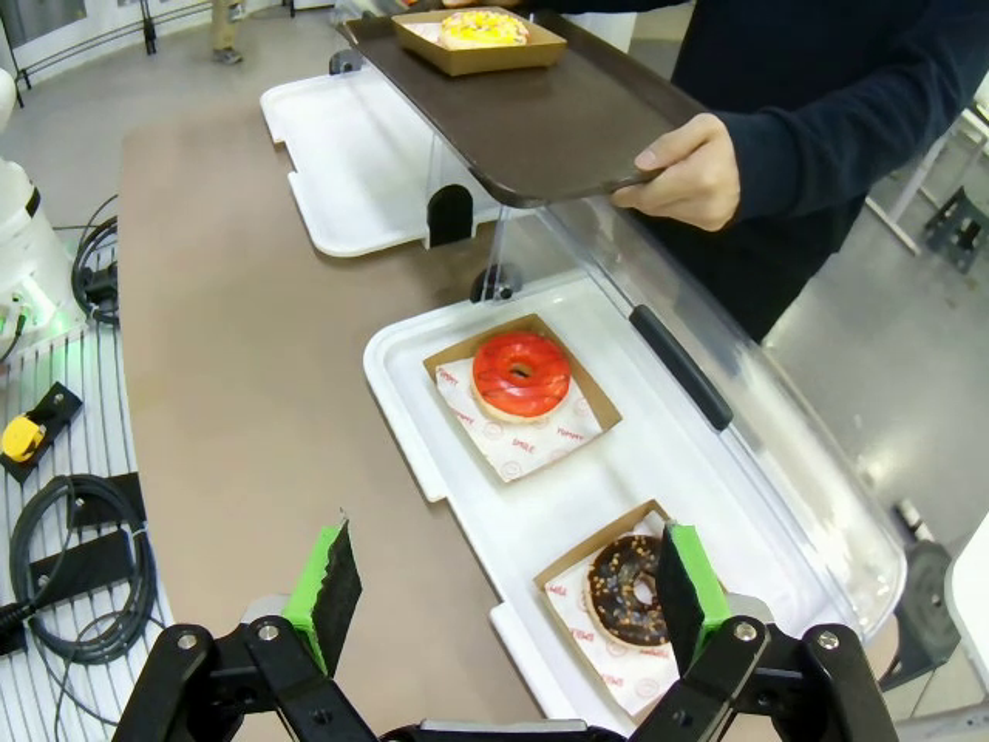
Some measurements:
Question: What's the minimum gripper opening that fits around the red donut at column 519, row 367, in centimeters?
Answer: 8.9 centimeters

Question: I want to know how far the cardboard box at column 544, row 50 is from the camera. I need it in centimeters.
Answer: 48.4 centimeters

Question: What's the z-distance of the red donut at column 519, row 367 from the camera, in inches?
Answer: 20.0 inches

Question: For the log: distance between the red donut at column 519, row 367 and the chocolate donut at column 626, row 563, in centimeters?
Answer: 19.8 centimeters

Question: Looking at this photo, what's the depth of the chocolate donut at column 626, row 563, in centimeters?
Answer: 41.5 centimeters

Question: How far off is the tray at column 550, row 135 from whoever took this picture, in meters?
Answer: 0.410 meters

